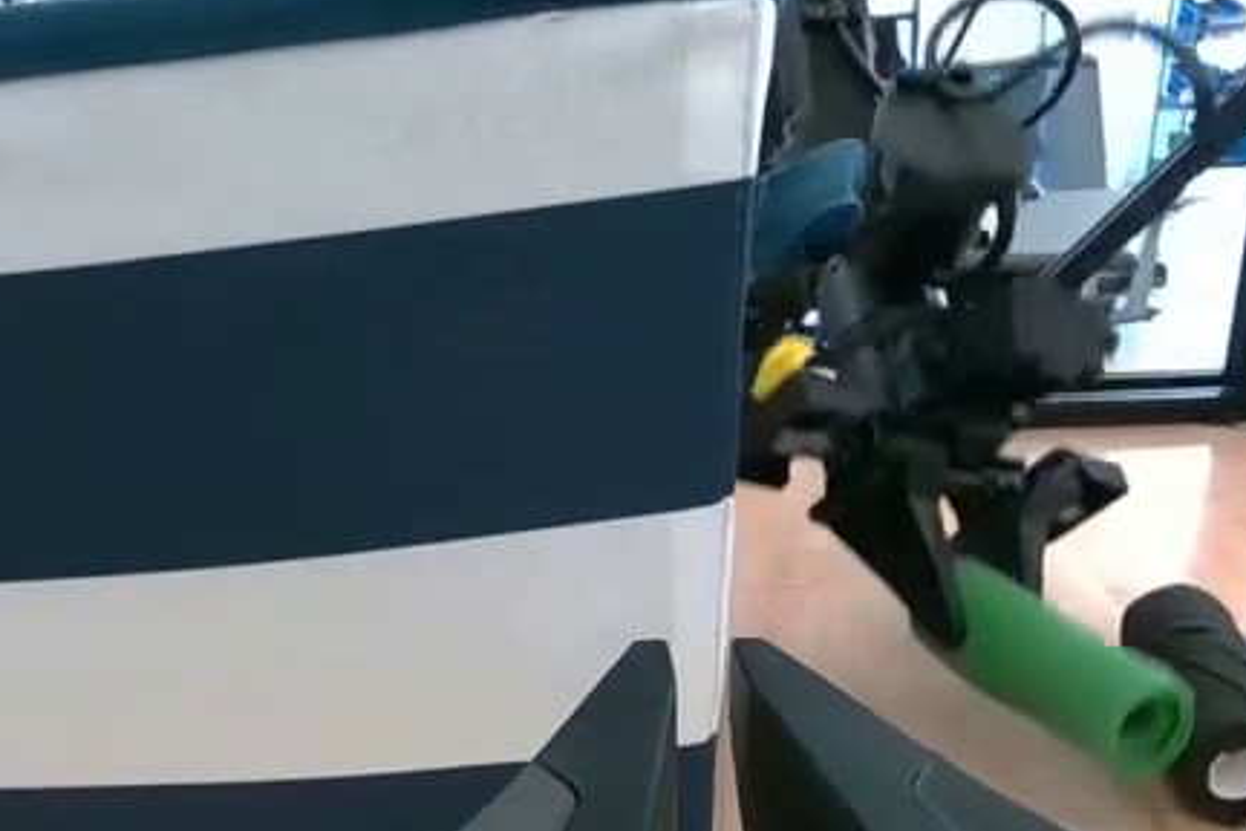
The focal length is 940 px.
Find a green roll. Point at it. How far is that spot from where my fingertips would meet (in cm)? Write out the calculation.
Where the fingertips would meet: at (691, 669), depth ≈ 11.0 cm
Green roll: at (1094, 688), depth ≈ 30.8 cm
Ahead = object depth − fingertip depth = 30.8 − 11.0 = 19.8 cm
Right of the fingertips ≈ 15.3 cm
Down from the fingertips ≈ 4.1 cm
Total distance = √(ahead² + right² + down²) = √(19.8² + 15.3² + 4.1²) = 25.4 cm
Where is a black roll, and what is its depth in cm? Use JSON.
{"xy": [1241, 768], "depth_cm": 30.9}
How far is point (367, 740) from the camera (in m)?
0.23
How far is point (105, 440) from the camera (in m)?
0.18
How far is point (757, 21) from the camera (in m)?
0.16
